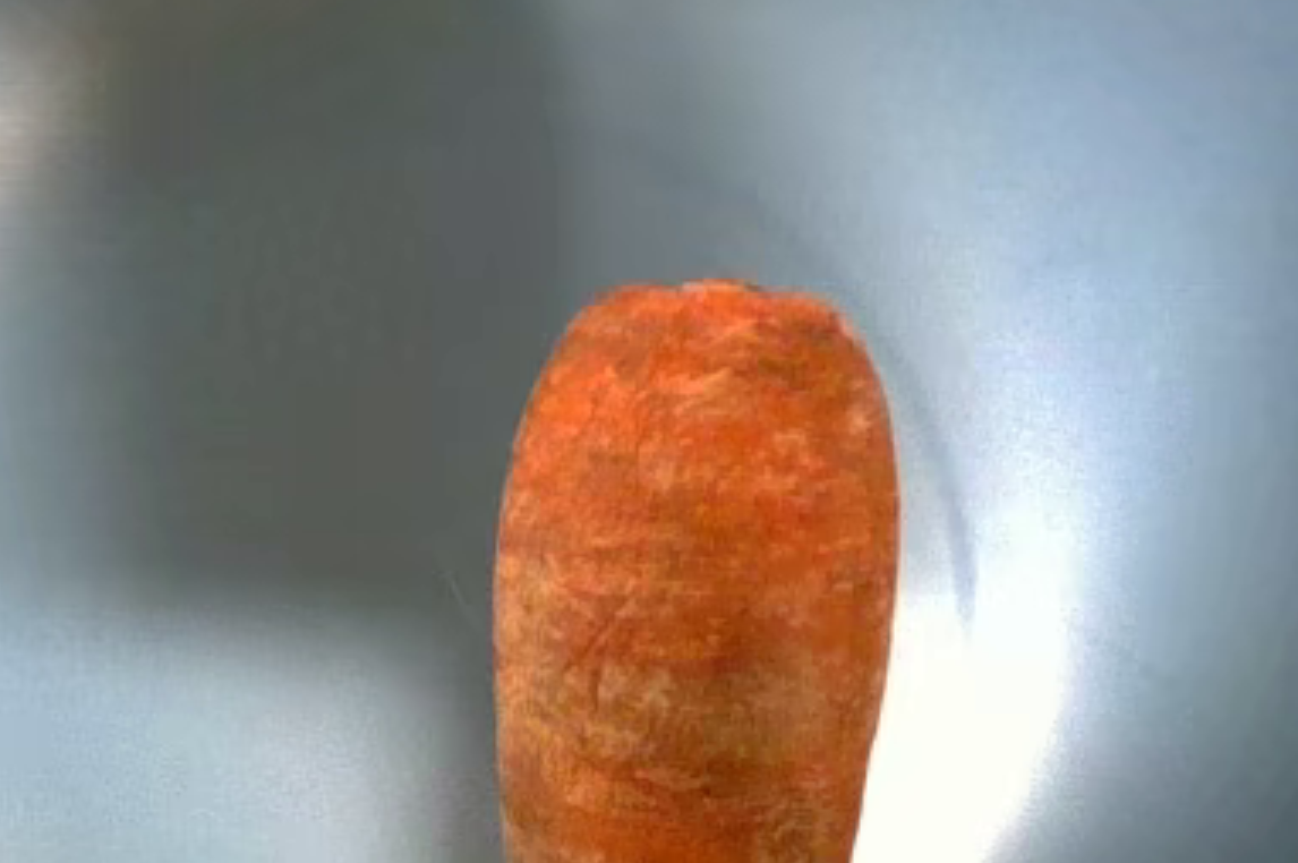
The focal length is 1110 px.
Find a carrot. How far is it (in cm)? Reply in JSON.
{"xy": [698, 518], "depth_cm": 6.9}
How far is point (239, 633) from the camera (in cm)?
13.9
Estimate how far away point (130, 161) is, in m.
0.129
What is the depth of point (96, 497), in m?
0.136
